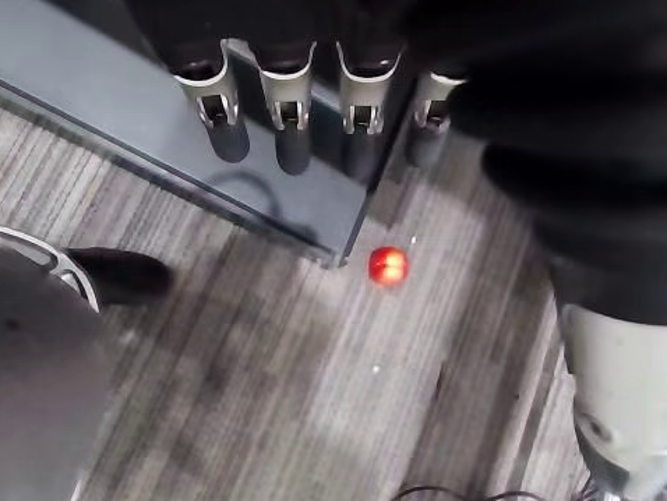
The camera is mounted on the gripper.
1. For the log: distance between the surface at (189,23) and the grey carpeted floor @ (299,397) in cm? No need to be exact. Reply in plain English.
About 59 cm apart.
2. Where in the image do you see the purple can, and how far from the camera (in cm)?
I can't spot any purple can.
